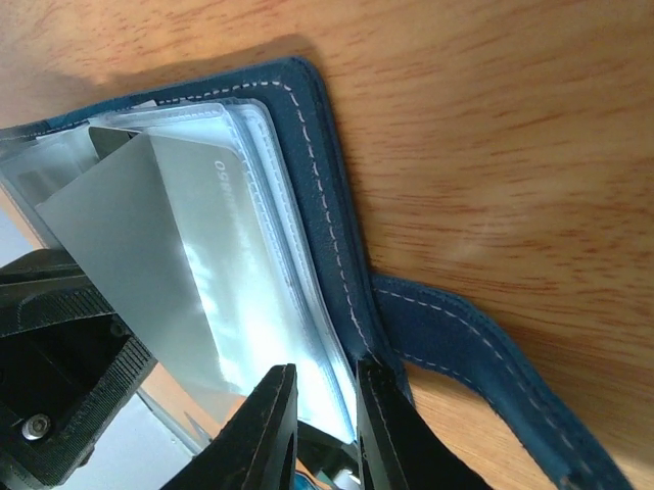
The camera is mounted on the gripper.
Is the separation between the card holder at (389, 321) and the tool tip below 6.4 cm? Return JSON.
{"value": true}

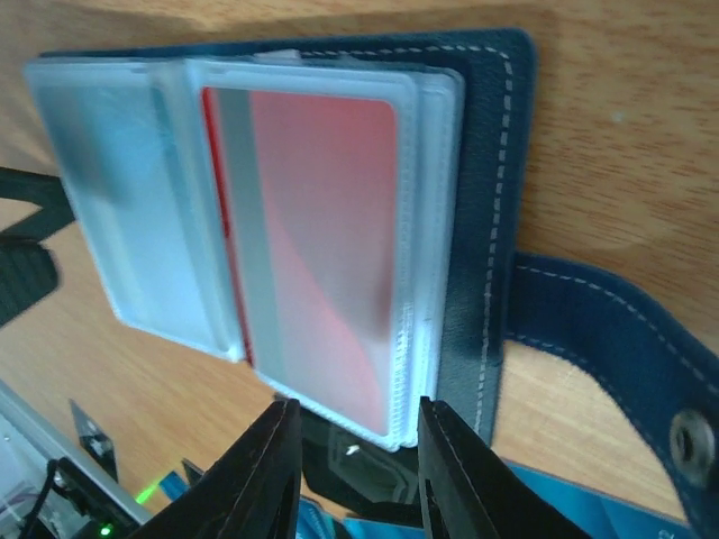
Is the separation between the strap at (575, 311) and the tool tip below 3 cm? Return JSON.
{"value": false}

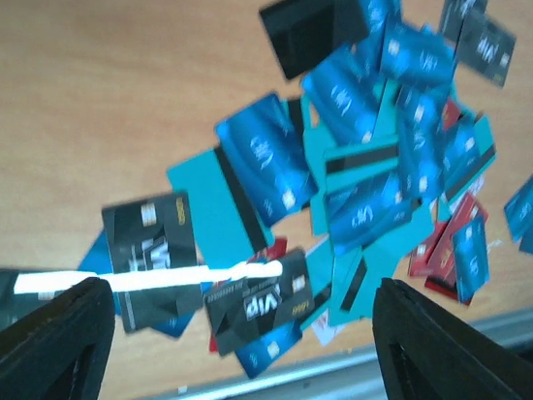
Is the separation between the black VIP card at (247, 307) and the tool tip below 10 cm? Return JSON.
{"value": false}

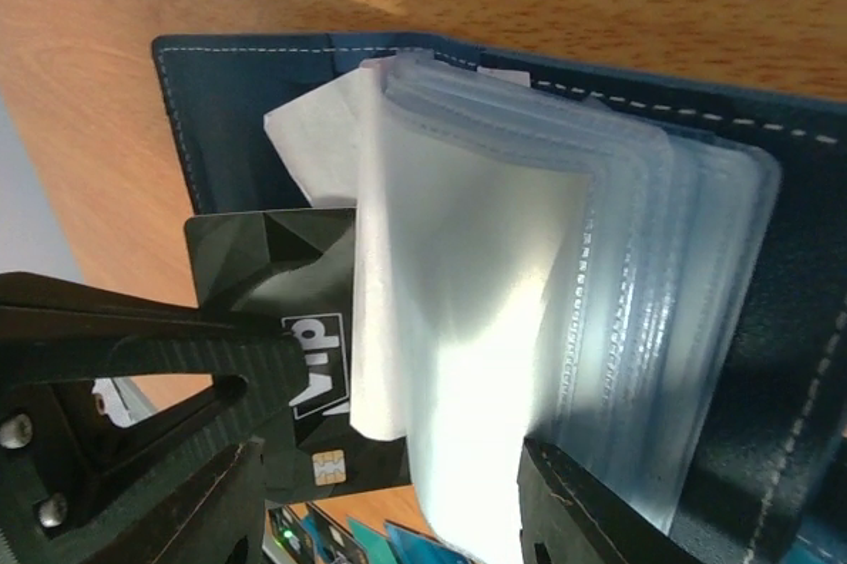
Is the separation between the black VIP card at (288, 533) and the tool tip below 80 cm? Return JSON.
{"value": true}

